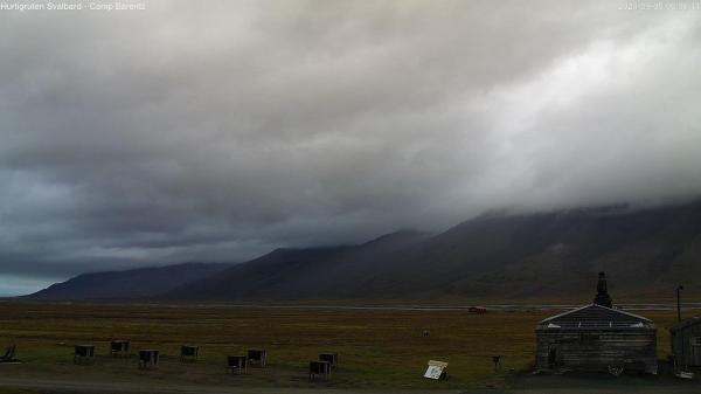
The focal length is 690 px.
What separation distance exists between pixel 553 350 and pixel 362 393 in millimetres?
16340

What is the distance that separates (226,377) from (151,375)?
469cm

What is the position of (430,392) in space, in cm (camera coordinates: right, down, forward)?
(459, 1120, 3978)

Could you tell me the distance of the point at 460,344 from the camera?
244 feet

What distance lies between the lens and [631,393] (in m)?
39.7

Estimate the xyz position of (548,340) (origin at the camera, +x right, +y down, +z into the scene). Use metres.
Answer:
(13.82, 10.03, 48.34)

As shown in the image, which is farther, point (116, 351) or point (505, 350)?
point (505, 350)

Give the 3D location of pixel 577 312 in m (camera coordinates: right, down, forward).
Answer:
(15.90, 8.10, 48.50)

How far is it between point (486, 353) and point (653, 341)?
1888cm

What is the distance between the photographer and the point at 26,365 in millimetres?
46656

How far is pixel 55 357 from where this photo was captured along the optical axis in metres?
52.9

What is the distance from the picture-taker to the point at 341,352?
62.6m

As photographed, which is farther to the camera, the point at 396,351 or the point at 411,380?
the point at 396,351

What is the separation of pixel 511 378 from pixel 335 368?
12.3m

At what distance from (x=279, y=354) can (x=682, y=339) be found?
32.1m

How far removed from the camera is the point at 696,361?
158 ft

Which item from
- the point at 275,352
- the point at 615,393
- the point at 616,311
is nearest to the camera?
the point at 615,393

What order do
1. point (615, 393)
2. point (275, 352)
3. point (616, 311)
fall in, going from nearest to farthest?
point (615, 393) < point (616, 311) < point (275, 352)

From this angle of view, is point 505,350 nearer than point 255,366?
No

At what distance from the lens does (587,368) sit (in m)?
47.5

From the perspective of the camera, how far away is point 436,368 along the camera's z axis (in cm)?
4525

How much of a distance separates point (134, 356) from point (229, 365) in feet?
42.7

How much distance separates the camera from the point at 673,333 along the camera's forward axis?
5038cm
